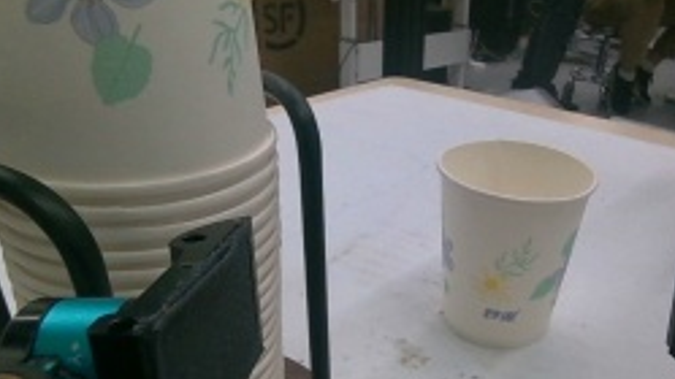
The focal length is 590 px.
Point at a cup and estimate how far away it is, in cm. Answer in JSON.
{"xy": [494, 228], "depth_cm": 24.4}
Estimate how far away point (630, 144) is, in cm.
56.3
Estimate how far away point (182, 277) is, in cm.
8.0
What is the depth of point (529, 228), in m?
0.241
